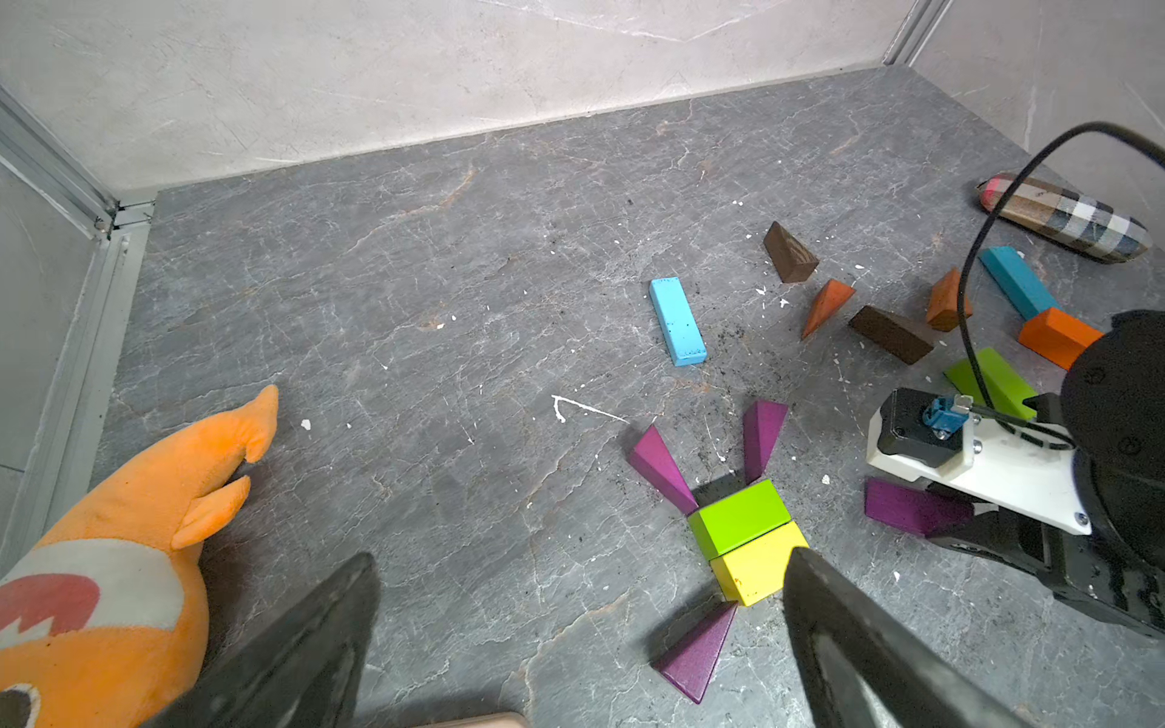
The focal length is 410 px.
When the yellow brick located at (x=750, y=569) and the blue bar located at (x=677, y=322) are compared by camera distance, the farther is the blue bar.
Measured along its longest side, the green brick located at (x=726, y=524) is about 2.6 inches.
